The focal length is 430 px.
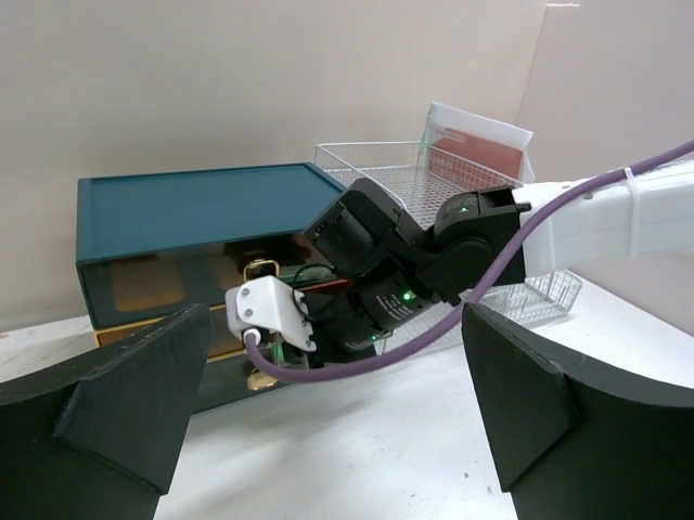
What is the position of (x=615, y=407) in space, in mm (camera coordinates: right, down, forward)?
(40, 21, 63)

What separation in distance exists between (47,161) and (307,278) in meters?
0.409

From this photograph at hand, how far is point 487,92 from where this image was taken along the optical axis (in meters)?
0.896

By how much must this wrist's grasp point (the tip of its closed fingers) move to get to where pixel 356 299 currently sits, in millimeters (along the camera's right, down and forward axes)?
(11, 12, 212)

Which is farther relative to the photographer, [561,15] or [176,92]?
[561,15]

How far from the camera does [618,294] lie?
852mm

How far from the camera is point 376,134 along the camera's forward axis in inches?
32.00

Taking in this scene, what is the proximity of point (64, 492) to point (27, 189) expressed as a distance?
658mm

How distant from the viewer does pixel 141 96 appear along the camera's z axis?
59.6cm

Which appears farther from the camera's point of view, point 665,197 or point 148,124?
point 148,124

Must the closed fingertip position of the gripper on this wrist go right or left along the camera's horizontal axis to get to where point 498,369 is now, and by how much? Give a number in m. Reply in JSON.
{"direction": "right", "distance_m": 0.046}

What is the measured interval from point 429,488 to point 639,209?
0.349m

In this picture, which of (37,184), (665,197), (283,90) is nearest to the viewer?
(665,197)

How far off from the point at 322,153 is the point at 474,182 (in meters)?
0.265

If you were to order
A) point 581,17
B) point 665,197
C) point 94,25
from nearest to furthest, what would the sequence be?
point 665,197 < point 94,25 < point 581,17

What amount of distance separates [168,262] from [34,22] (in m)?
0.371

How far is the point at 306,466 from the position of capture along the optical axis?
470mm

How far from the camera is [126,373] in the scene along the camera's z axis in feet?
0.311

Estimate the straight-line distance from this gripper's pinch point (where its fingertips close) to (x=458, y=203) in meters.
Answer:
0.208

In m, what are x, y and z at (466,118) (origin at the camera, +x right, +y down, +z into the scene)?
(0.193, -0.244, 0.699)

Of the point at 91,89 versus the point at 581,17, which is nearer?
the point at 91,89

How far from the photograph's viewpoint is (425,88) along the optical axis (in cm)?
81.8

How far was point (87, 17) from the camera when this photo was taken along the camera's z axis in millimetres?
528

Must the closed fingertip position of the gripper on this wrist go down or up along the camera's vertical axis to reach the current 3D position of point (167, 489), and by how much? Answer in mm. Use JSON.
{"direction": "down", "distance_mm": 46}

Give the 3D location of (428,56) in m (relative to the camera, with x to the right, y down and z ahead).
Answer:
(0.147, -0.391, 0.788)

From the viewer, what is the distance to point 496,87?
0.901 metres

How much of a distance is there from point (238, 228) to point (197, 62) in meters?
0.317
